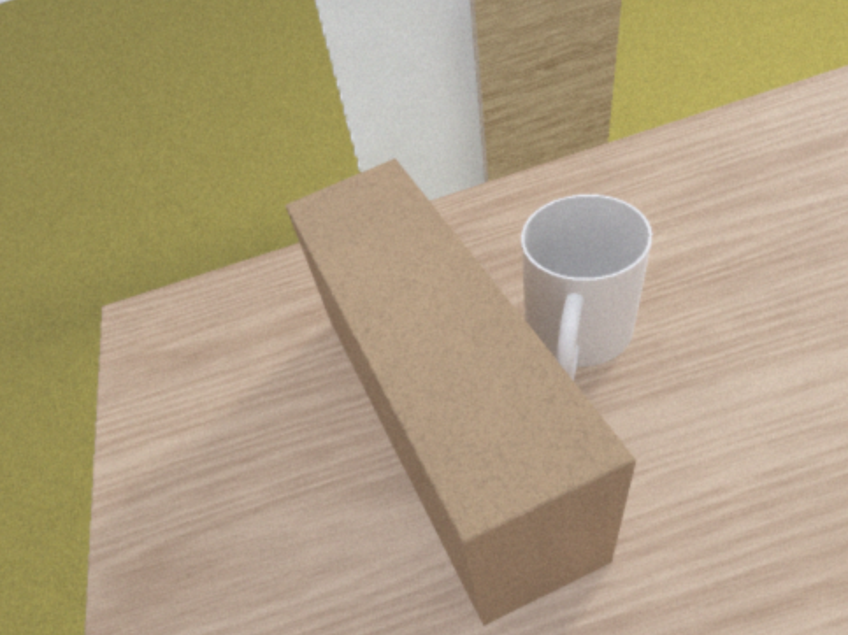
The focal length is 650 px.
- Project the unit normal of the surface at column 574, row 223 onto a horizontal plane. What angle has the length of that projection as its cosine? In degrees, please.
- 0 deg.
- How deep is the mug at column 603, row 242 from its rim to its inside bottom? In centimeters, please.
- 7.8 cm.
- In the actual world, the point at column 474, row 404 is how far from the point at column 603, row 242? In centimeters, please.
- 20.3 cm.
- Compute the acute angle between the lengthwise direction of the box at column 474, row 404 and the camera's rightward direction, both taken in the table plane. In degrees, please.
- 65 deg.
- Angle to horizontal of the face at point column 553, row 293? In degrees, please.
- 89 deg.
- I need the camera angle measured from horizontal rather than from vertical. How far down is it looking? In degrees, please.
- 49 deg.
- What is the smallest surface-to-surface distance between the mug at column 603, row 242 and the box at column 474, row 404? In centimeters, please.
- 2.4 cm.
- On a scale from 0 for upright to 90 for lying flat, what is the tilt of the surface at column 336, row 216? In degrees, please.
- 90 deg.
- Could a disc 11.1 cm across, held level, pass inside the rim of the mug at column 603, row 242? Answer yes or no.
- No.
